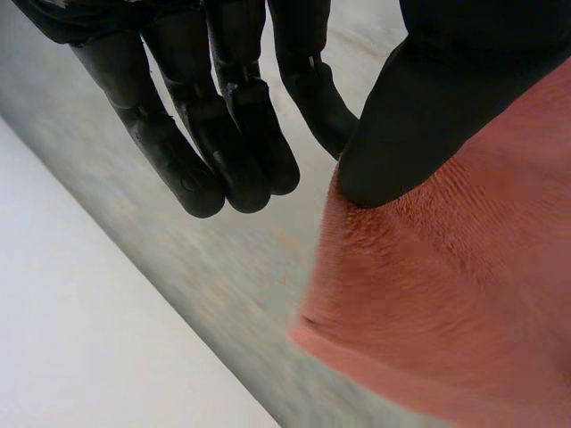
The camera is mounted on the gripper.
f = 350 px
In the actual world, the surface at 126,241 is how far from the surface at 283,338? 351 millimetres
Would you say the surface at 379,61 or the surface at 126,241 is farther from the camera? the surface at 126,241
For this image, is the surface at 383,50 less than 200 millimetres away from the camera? no
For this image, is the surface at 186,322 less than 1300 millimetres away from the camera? yes
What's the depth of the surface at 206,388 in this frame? 542 millimetres
